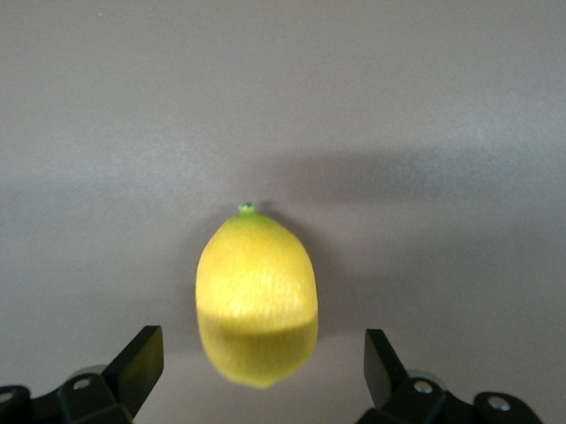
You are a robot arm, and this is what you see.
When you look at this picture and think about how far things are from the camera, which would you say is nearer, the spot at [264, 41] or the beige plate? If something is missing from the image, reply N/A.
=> N/A
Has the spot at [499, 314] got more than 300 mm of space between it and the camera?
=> No
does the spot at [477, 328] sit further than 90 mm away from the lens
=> Yes
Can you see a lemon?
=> Yes
